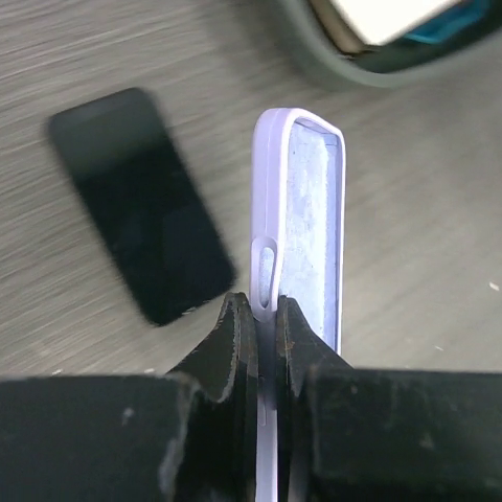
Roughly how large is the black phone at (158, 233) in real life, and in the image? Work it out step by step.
True size ≈ 14.4 cm
Edge pixels: (93, 102), (195, 307)
Size in pixels = √((195 - 93)² + (307 - 102)²) = 229 px
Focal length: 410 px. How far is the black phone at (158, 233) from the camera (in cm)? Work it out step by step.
Depth = focal length × true size / size in pixels = 410 × 14.4 / 229 = 25.8 cm
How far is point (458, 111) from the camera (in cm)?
35.6
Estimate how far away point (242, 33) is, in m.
0.289
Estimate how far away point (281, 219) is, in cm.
12.2
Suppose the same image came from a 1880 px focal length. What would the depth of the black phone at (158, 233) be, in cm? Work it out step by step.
Depth = focal length × true size / size in pixels = 1880 × 14.4 / 229 = 118.2 cm
